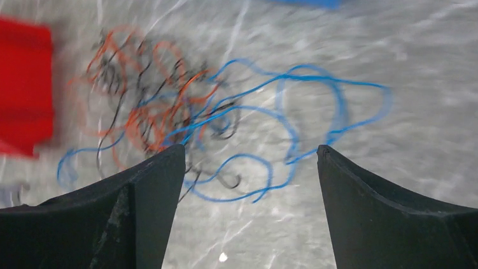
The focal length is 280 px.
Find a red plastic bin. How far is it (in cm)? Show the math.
Location: (20, 113)
Edges: (19, 22), (19, 155)
Span in pixels = 155 - 22 = 133 px
Real span ≈ 16.0 cm
Depth = focal length * real span / span in pixels = 280 * 16.0 / 133 = 33.7 cm
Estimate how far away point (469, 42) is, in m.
0.220
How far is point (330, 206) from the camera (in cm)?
12.0
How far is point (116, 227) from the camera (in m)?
0.078
